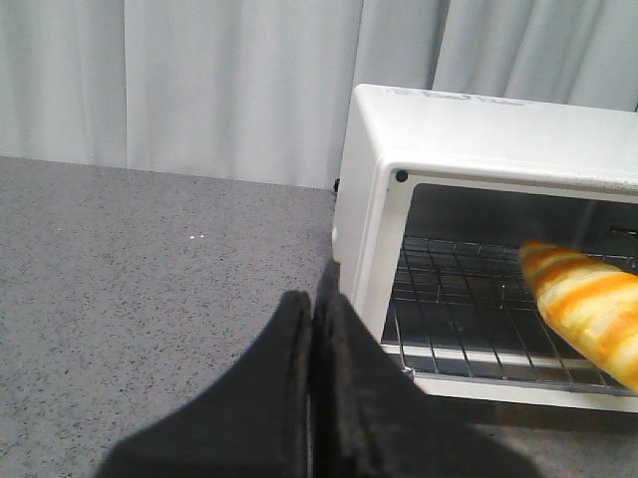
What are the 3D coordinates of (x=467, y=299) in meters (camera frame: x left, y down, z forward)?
(-0.143, 0.080, 0.477)

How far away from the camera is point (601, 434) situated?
0.383 m

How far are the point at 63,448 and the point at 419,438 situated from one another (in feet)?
1.128

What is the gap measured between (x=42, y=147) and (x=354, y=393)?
2.523 feet

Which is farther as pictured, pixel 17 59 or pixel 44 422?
pixel 17 59

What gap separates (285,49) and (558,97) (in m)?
0.386

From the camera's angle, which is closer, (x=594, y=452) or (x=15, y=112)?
(x=594, y=452)

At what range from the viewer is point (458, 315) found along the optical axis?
1.488 ft

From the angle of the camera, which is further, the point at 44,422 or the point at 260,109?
the point at 260,109

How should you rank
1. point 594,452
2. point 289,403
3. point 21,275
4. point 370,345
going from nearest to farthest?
point 289,403
point 370,345
point 594,452
point 21,275

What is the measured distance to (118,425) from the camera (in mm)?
345

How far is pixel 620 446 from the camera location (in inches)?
14.72

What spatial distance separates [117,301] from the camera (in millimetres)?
462

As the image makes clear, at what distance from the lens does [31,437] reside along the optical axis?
1.079 feet

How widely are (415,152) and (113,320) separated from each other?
309 millimetres

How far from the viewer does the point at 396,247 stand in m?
0.337

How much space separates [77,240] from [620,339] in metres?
0.520

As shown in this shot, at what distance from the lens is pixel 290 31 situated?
25.38 inches

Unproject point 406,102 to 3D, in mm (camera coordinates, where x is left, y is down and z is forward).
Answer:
(-76, -102, 433)

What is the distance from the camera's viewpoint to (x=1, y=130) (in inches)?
27.68

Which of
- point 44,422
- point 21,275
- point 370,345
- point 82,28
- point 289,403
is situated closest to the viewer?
point 289,403

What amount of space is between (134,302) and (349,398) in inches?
17.04

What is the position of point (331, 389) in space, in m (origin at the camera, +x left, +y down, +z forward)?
(-0.002, 0.030, 0.084)
